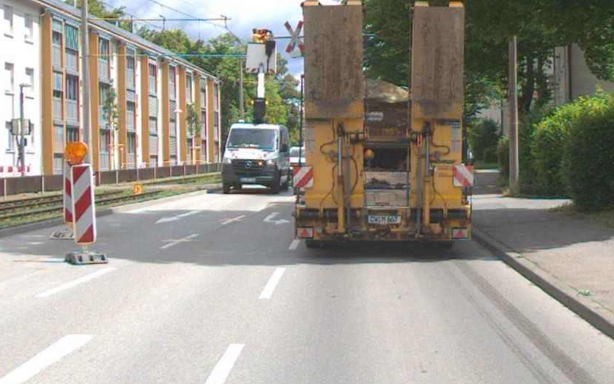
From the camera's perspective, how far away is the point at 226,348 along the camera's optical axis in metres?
9.35

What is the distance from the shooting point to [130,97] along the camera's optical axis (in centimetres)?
7782

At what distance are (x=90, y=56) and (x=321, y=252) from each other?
5457 centimetres

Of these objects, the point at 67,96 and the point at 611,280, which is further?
the point at 67,96

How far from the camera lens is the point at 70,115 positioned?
6510 centimetres

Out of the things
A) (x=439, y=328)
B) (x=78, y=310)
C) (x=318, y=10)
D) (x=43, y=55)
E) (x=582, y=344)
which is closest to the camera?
(x=582, y=344)

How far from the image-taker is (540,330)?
33.3 ft

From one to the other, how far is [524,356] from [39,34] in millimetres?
55094

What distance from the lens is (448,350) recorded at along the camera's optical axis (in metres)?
9.14

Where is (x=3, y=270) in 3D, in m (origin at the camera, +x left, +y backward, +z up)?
(3.91, -15.58, -0.95)

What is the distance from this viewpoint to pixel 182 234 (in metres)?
22.0

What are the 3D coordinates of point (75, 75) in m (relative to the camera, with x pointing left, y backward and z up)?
(12.65, -65.52, 6.07)

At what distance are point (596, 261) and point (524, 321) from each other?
4673 millimetres

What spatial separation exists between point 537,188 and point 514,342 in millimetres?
24825

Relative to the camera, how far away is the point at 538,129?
113ft

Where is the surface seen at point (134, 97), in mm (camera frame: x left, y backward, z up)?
(11474, -79563, 5995)

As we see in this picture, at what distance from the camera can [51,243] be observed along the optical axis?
19.7 m

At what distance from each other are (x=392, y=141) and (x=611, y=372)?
1924 centimetres

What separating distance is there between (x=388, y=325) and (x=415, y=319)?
482mm

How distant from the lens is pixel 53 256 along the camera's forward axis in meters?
17.6

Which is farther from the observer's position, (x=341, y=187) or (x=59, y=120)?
(x=59, y=120)

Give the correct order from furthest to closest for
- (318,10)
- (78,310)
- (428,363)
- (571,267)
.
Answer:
1. (318,10)
2. (571,267)
3. (78,310)
4. (428,363)

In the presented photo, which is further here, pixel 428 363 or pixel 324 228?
pixel 324 228
